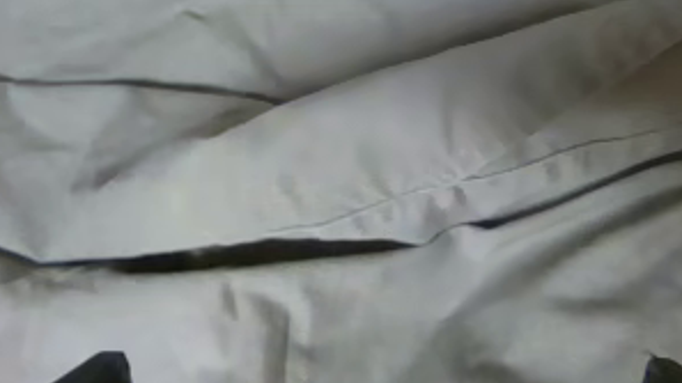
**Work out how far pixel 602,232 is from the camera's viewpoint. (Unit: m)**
That's 0.239 m.

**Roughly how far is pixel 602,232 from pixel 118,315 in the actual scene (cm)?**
About 18.1 cm, straight-line.

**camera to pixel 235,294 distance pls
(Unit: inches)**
I'd estimate 11.0 in.

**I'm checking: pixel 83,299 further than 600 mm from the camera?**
no

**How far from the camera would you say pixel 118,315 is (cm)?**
29.3 cm, roughly.

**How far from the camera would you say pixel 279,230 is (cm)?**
27.5 cm or so.

